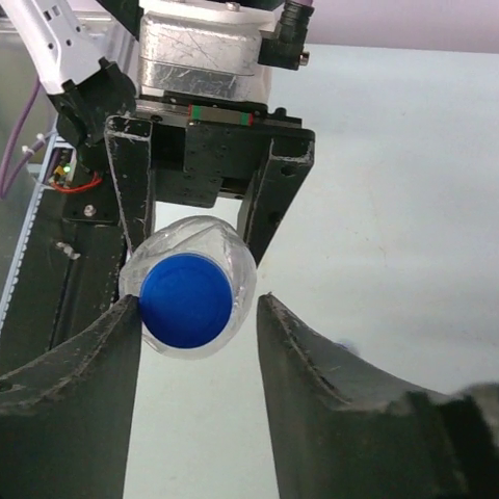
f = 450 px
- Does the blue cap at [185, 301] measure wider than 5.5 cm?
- No
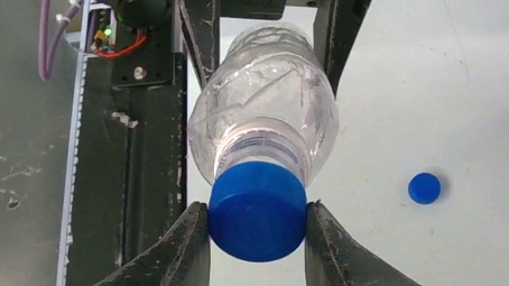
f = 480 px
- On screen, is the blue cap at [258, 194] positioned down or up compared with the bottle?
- Down
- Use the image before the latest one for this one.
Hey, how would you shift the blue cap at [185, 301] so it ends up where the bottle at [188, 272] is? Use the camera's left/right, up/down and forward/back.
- Right: 0.1 cm / up: 0.9 cm / forward: 0.1 cm
